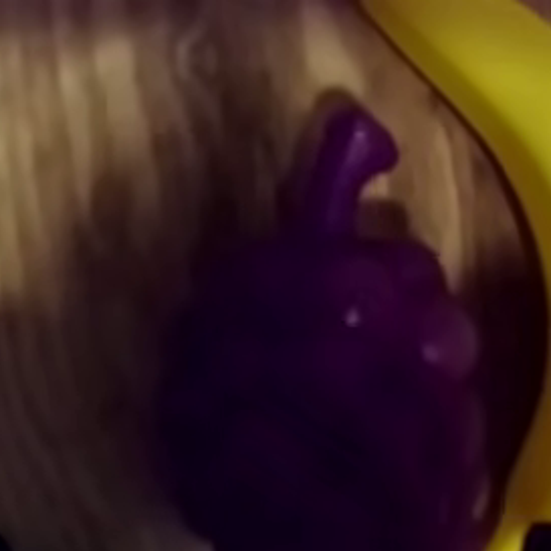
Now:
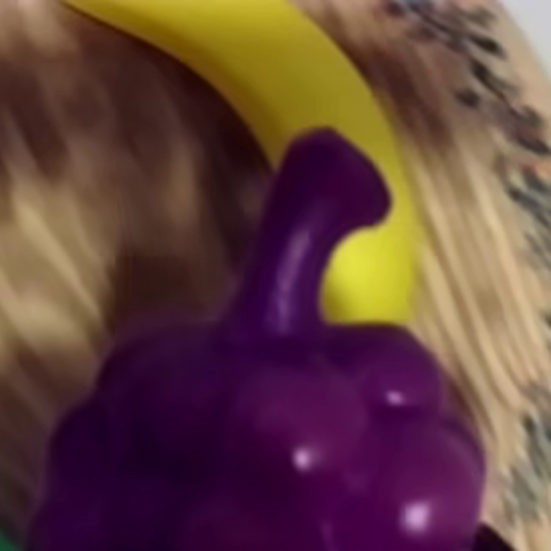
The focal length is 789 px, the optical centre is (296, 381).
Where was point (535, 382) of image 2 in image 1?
out of view
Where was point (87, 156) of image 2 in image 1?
hidden
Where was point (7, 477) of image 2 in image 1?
out of view
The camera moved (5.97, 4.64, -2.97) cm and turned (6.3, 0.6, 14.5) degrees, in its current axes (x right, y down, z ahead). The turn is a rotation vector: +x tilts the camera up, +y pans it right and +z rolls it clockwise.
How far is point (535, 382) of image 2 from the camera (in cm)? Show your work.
In image 1: out of view, so can't triangulate
Depth by eye ≈ 23.2 cm
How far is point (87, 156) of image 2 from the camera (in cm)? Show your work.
In image 1: hidden, so can't triangulate
Depth by eye ≈ 20.2 cm
